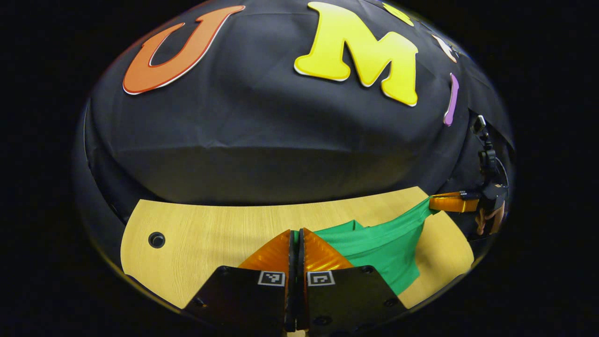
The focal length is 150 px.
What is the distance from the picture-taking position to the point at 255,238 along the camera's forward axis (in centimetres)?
29.2

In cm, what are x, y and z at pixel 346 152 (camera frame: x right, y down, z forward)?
(10.7, -4.4, 31.4)

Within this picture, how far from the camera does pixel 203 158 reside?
248 mm

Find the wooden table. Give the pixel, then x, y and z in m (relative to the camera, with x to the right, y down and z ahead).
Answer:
(210,229), at (-0.206, 0.158, 0.283)

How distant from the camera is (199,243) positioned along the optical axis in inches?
9.47

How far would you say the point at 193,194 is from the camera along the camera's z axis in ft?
0.957

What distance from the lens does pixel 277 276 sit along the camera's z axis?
6.1cm

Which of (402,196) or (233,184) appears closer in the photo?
(233,184)

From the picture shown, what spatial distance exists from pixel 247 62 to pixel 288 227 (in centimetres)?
39.3

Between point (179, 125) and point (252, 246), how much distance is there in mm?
311

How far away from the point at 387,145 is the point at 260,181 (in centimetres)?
32.9

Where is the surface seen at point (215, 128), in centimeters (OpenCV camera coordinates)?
(-14.5, -8.2, 22.3)

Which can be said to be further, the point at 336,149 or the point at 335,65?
the point at 336,149

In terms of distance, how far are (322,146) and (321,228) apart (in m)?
0.223

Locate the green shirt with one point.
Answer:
[379,243]

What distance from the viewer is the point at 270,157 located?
0.925ft

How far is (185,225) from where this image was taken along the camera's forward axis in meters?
0.268

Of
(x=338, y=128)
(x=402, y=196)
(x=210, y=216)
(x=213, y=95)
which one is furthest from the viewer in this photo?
(x=402, y=196)

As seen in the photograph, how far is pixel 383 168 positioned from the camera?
1.272 ft
